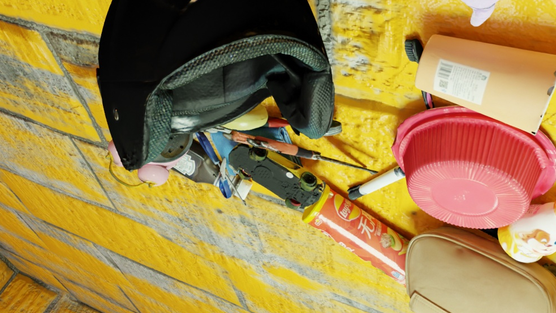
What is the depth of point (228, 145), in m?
0.815
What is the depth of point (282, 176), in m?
0.770
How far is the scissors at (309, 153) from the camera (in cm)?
71.0
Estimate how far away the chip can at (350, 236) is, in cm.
84.3
